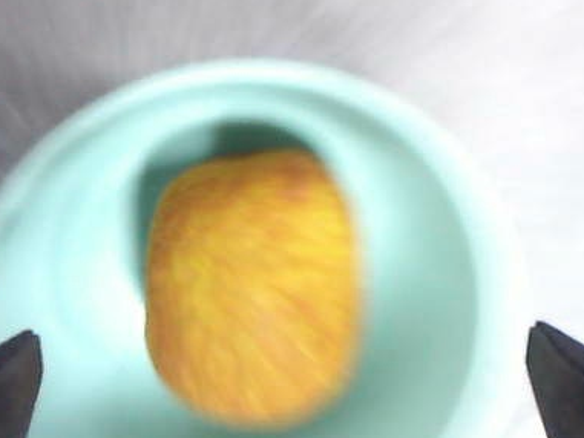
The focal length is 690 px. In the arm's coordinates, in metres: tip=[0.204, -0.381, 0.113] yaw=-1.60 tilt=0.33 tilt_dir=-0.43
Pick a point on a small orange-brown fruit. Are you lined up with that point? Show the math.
Small orange-brown fruit: at (253, 273)
Spot straight below the gripper: (267, 289)
Gap right in the image ~ -0.003 m
Gap up in the image ~ 0.004 m
Image right, in the arm's axes = (cos(yaw), sin(yaw)) = (cos(-1.60), sin(-1.60)) = (-0.029, -1.000)
Image up, in the arm's axes = (-sin(yaw), cos(yaw)) = (1.000, -0.029)
Move = gap right * image right + gap up * image up = -0.003 * (-0.029, -1.000) + 0.004 * (1.000, -0.029) = (0.004, 0.003) m
Goal = tip + move = (0.204, -0.381) + (0.004, 0.003) = (0.208, -0.378) m
Distance to move = sqrt(0.004**2 + 0.003**2) = 0.005 m
Lined up (within 0.02 m)? 0.005 < 0.02, so yes
